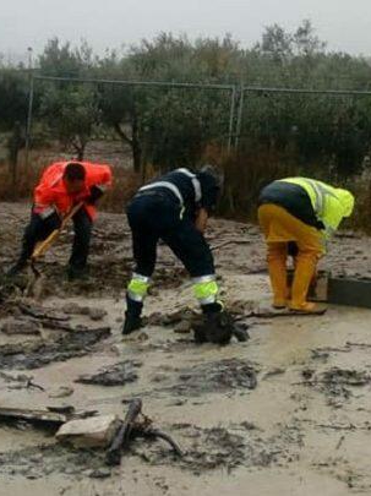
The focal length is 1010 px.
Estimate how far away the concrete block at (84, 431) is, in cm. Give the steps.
Edges: (54, 435), (118, 429)
Real size ≈ 32.8 cm
Size in the image = √((118 - 54)² + (435 - 429)²) = 64 px
Distance from the camera = focal length × real size / size in the image = 1010 × 32.8 / 64 = 517.6 cm
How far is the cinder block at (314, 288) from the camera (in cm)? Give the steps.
Edges: (287, 282), (328, 282)
Real size ≈ 36.2 cm
Size in the image = 328 - 287 = 41 px
Distance from the camera = focal length × real size / size in the image = 1010 × 36.2 / 41 = 891.8 cm
